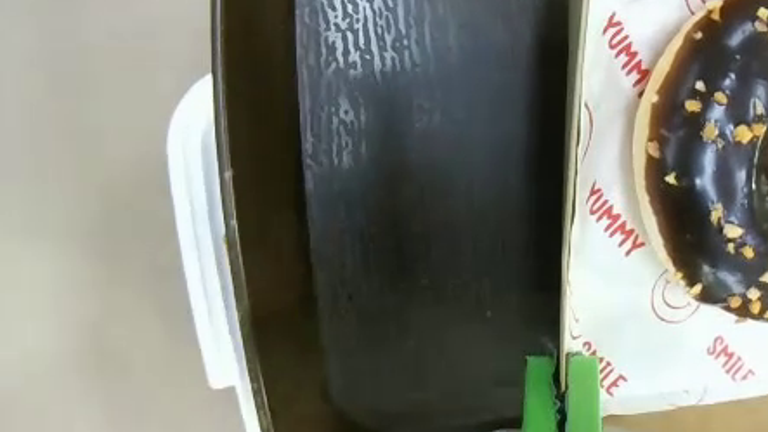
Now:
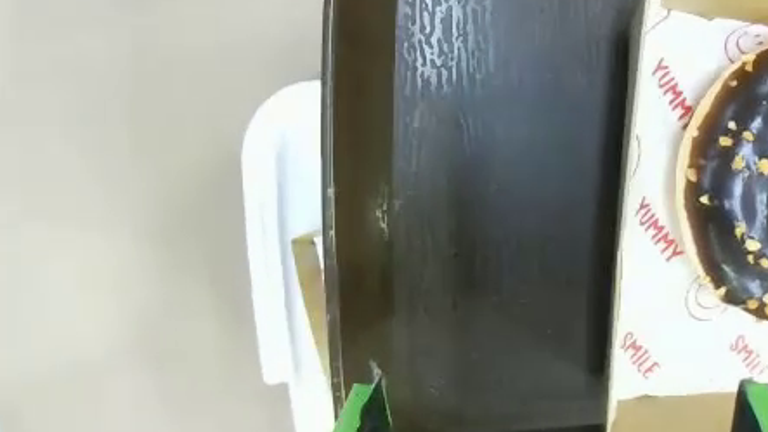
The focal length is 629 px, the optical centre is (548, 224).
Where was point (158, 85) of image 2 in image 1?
[79, 88]
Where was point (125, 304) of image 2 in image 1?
[65, 318]
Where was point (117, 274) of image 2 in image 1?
[54, 289]
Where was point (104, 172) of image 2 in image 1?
[33, 183]
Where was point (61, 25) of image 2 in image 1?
out of view
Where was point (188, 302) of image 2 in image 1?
[126, 311]
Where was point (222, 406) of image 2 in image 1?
[172, 416]
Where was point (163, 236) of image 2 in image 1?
[96, 245]
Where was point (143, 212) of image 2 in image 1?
[73, 221]
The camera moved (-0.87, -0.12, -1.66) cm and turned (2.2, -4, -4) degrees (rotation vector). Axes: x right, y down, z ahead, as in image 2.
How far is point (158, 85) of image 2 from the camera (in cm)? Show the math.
Same point in image 1: (79, 88)
Lens distortion: too large to triangulate
Estimated depth ~ 32.8 cm
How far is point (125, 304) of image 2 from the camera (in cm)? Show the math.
Same point in image 1: (65, 318)
Lens distortion: too large to triangulate
Estimated depth ~ 34.6 cm
